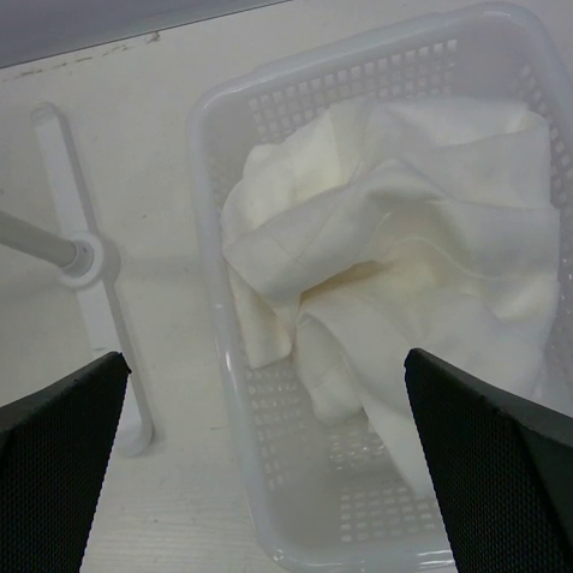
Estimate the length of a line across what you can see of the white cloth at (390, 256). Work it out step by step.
Physical size: about 22.4 cm
Opposite edges: (388, 103), (393, 459)
Size in pixels = sqrt((393 - 388)^2 + (459 - 103)^2) = 356 px
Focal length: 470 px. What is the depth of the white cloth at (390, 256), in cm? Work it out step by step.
Distance from the camera = focal length * physical size / size in pixels = 470 * 22.4 / 356 = 29.6 cm
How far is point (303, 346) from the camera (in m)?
0.321
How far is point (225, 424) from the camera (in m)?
0.410
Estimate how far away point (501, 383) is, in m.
0.255
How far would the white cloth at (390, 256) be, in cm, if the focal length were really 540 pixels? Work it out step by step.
Distance from the camera = focal length * physical size / size in pixels = 540 * 22.4 / 356 = 34.0 cm
